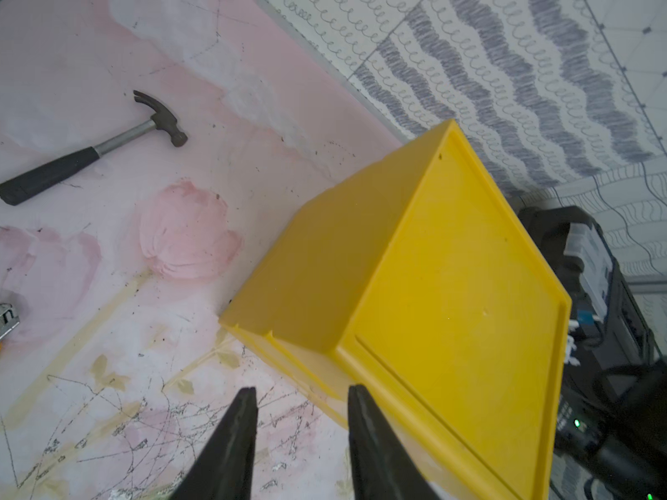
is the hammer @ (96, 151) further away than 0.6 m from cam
Nope

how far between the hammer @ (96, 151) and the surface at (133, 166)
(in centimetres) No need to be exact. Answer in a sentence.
The actual distance between the hammer @ (96, 151) and the surface at (133, 166) is close to 3 cm.

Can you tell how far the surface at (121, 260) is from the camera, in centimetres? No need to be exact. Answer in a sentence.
From where the picture was taken, the surface at (121, 260) is about 26 cm away.

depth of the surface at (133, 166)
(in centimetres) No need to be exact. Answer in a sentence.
The camera sees the surface at (133, 166) at a depth of 28 cm.

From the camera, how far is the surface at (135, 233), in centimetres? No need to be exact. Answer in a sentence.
Relative to the camera, the surface at (135, 233) sits at a depth of 27 cm.

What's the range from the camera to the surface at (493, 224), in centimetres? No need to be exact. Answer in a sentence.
Along the camera's viewing axis, the surface at (493, 224) is 23 cm out.

